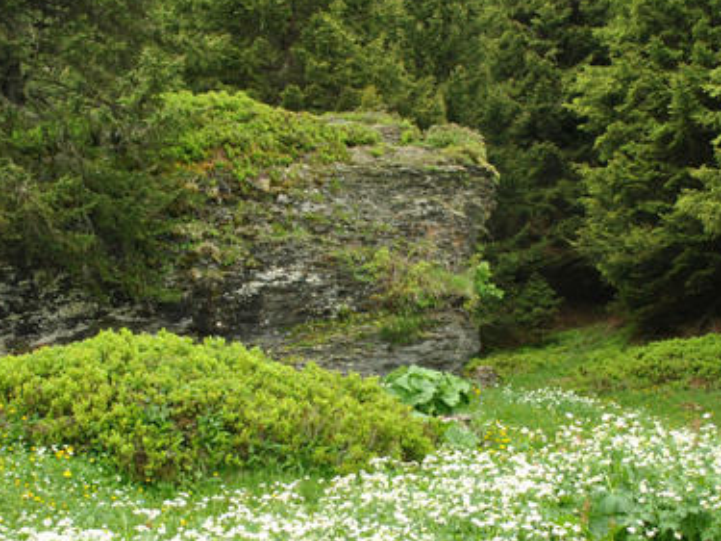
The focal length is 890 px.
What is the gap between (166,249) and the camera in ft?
45.2

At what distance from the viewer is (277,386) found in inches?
350

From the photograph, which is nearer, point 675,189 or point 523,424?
point 523,424

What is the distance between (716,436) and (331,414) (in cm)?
349

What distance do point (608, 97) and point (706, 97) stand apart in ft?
8.20

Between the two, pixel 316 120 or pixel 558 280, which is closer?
pixel 316 120

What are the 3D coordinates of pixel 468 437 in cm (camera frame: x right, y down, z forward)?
(116, 182, 947)

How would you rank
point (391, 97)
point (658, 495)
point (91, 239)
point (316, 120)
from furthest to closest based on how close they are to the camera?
point (391, 97)
point (316, 120)
point (91, 239)
point (658, 495)

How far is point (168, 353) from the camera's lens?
30.8 ft

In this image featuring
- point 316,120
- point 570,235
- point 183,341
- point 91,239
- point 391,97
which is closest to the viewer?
point 183,341

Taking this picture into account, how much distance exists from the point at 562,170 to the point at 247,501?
21383mm

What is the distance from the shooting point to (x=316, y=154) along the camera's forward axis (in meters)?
15.6

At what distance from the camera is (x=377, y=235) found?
574 inches

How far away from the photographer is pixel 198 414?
328 inches

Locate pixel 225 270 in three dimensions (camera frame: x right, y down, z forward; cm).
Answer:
(-206, 3, 1373)

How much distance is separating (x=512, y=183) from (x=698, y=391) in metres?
9.26

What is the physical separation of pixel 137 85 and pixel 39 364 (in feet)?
17.7

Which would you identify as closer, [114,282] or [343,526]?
[343,526]

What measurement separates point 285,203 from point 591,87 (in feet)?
35.9

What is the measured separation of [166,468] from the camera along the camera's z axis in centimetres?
787

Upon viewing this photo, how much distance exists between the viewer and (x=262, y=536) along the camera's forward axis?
5.00m

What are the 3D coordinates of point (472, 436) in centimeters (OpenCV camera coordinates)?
(122, 182, 961)

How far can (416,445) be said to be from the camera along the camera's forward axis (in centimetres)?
882
